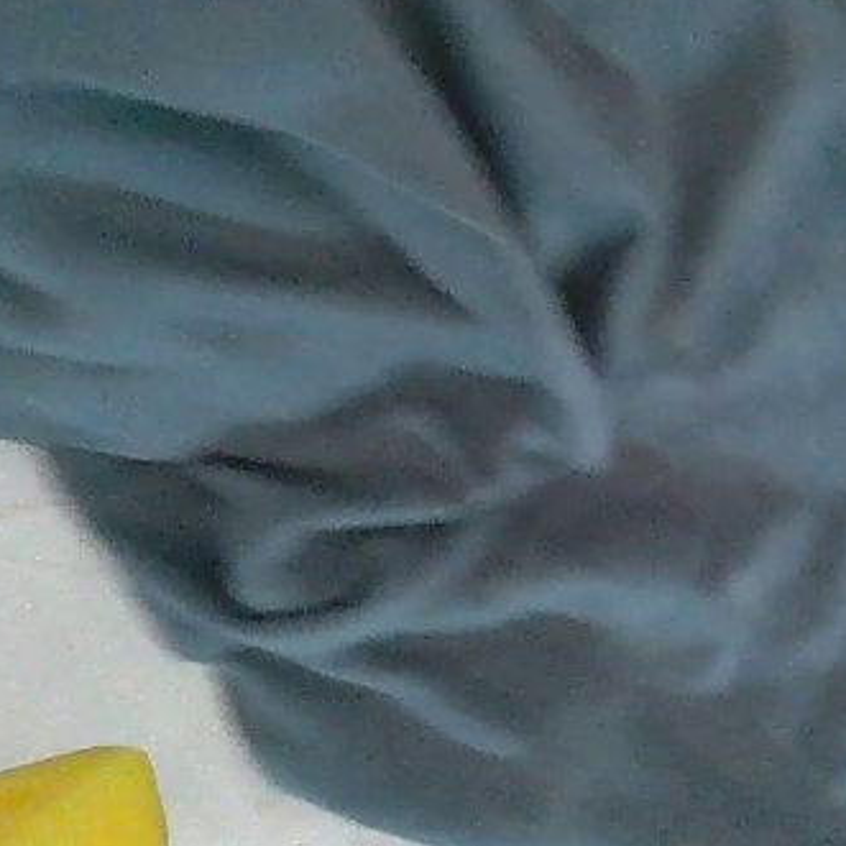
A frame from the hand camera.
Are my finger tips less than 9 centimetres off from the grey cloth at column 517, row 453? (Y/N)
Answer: N
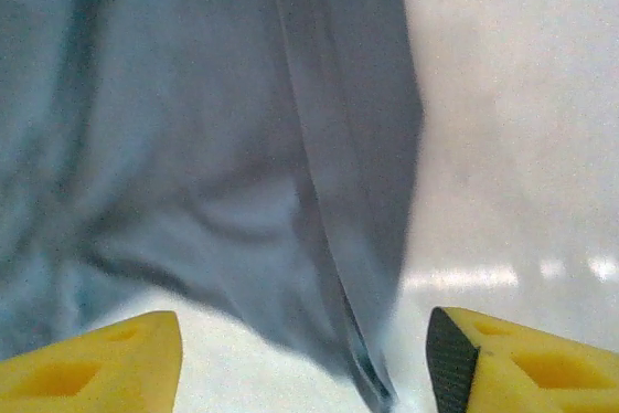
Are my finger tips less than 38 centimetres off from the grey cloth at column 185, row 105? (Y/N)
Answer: Y
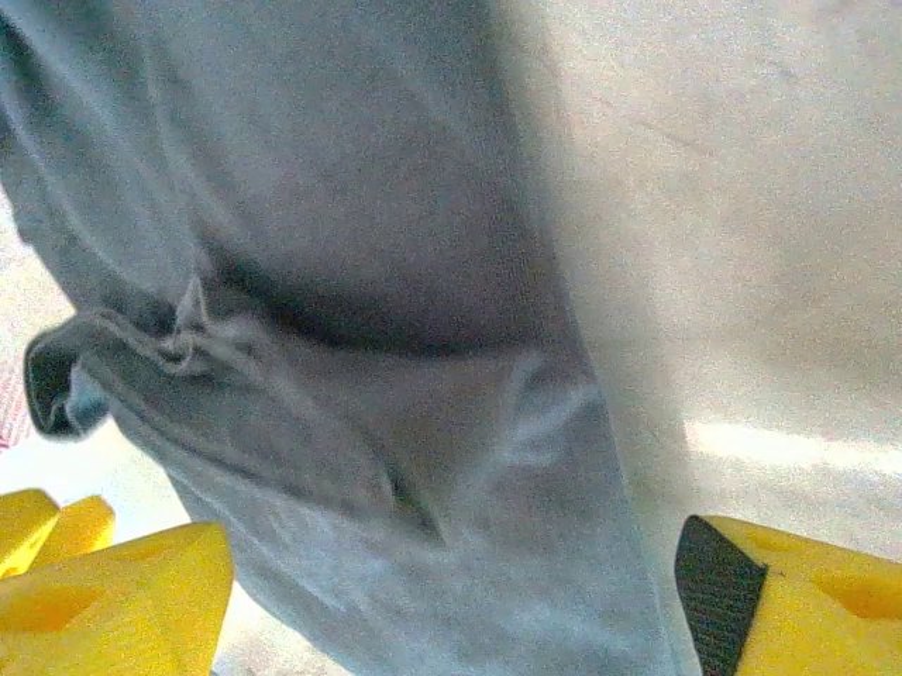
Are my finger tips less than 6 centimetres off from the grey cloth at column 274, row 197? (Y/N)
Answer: N
